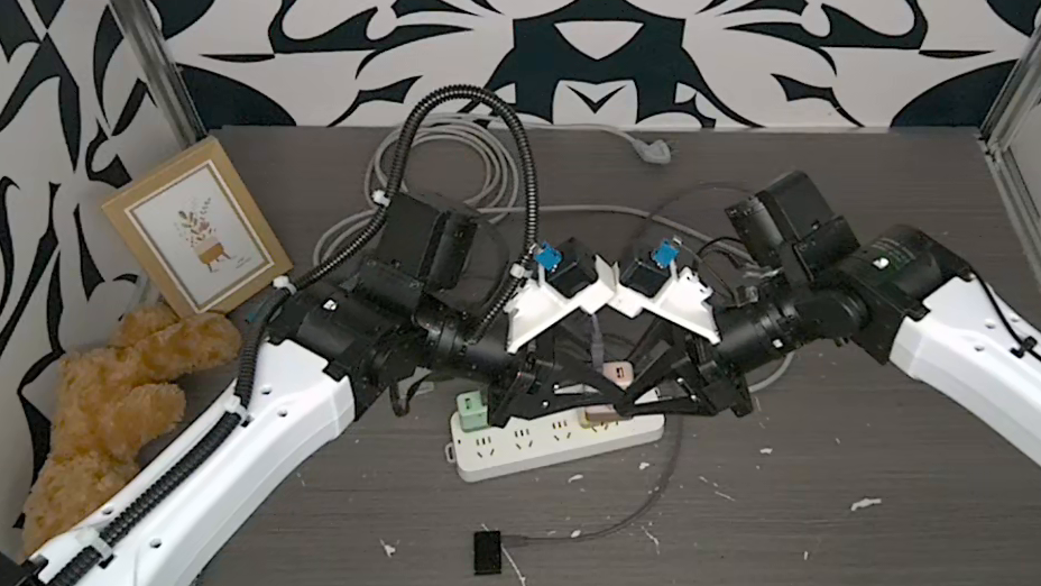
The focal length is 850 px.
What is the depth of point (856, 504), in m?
0.891
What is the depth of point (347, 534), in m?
0.876
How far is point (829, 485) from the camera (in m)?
0.909
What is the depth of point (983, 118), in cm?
126.8
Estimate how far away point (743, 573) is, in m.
0.859
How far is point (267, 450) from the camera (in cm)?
47.9
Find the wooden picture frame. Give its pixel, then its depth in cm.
(192, 225), 98.6 cm
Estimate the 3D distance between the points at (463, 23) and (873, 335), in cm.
74.9
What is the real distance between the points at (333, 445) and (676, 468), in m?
0.483
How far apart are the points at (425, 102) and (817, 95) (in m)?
0.803
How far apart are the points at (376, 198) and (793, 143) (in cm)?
78.7
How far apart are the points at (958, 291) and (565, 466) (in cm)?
49.9
